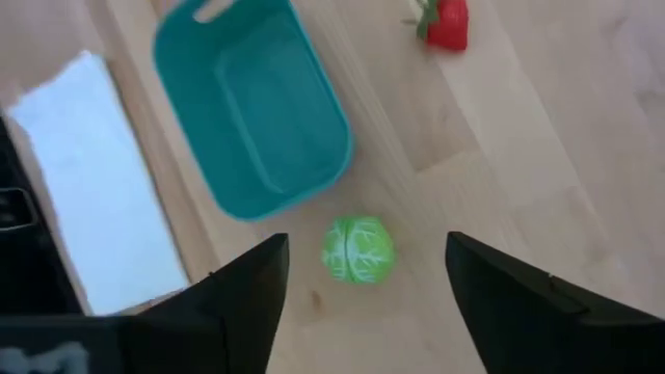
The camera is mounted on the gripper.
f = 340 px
How distant is point [254, 218] from point [378, 65] in millimeters?
Answer: It's about 142 mm.
Which is closest to the camera between point [462, 59] and point [194, 258]?
Answer: The nearer one is point [462, 59].
Work out whether point [148, 212] or point [254, 218] is the more distant one.
Answer: Point [148, 212] is farther.
What is the depth value of point [249, 319] in millimeters?
Answer: The depth is 70 mm.
Which is the more distant of point [378, 65] and point [176, 170]?
Answer: Point [176, 170] lies farther out.
In the actual world, point [462, 59] is how far from point [176, 170] in millimeters?
Answer: Roughly 255 mm.
